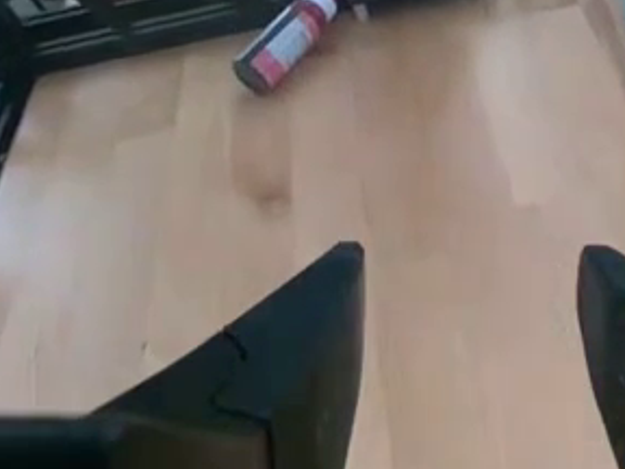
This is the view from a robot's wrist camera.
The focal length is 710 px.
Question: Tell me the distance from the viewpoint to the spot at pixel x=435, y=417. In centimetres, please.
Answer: 36 centimetres.

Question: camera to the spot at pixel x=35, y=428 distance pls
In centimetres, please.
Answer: 4 centimetres.

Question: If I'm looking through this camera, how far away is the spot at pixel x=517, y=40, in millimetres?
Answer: 518 millimetres.

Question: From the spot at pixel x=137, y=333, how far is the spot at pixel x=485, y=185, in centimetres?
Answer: 23 centimetres.

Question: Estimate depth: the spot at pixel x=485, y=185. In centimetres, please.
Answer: 44 centimetres.

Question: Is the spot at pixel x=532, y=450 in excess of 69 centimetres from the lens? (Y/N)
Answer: N.

